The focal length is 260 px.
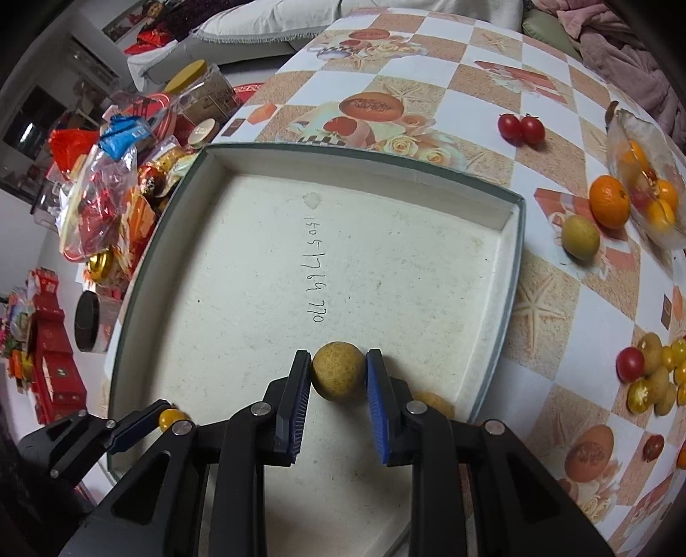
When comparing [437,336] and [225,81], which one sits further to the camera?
[225,81]

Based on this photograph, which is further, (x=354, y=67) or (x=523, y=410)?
(x=354, y=67)

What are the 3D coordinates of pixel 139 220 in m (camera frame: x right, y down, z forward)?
(-0.318, -0.116, 0.325)

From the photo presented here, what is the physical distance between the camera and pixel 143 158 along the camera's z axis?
1.423 ft

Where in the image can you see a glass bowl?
(618, 129)

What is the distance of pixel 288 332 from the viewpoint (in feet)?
0.463

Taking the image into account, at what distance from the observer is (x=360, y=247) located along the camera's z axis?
0.143 m

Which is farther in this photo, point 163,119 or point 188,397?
point 163,119

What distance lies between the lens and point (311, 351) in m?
0.136

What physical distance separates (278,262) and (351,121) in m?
0.122

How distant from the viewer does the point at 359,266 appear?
0.140 meters

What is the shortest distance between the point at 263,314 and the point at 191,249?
0.085 meters

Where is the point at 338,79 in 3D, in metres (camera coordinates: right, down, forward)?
(0.002, -0.199, 0.187)

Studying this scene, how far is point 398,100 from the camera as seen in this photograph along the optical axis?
165 mm

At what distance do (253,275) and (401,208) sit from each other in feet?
0.316

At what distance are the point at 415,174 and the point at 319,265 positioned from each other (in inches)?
2.82

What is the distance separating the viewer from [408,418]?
75 mm

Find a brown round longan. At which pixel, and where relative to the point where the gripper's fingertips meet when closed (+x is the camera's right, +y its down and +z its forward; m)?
(338, 371), offset (0.000, -0.003, -0.021)

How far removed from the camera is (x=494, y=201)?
107 millimetres
